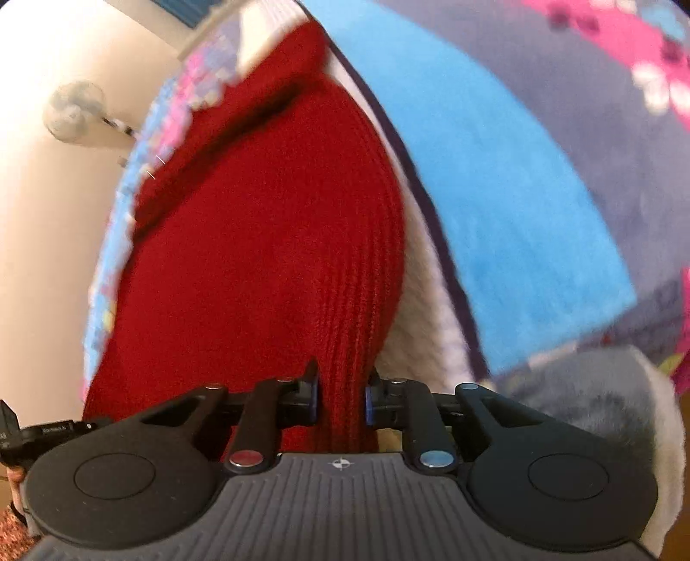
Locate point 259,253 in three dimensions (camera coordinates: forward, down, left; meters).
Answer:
(0.271, -0.030, 0.071)

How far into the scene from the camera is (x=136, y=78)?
147.2 cm

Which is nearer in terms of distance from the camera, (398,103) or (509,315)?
(509,315)

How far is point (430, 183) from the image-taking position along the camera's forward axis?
0.217 meters

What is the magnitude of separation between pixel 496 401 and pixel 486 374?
9.4 centimetres

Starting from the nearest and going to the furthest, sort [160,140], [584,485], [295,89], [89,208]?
[584,485] → [295,89] → [160,140] → [89,208]

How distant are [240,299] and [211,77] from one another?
80.3cm

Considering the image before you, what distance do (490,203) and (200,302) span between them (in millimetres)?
265

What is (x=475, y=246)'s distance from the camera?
0.189 meters

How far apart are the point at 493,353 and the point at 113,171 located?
2.389 metres

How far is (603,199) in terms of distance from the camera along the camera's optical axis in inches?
5.81

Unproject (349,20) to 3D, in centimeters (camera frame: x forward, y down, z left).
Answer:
(39.7, -44.0, -1.3)

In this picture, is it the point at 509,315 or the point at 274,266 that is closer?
the point at 509,315

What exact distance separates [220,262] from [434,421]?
265 mm

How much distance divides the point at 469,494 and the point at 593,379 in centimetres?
13.9

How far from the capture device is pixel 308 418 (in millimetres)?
94

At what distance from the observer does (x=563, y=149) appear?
168 mm

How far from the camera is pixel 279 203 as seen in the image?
0.266 meters

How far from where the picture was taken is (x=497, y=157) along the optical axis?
0.194 m

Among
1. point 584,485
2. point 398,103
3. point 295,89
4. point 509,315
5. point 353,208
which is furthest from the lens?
point 295,89

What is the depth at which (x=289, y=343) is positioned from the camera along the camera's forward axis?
211 millimetres

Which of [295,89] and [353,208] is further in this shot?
[295,89]

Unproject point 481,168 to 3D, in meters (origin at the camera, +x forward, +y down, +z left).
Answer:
(0.199, -0.083, -0.097)
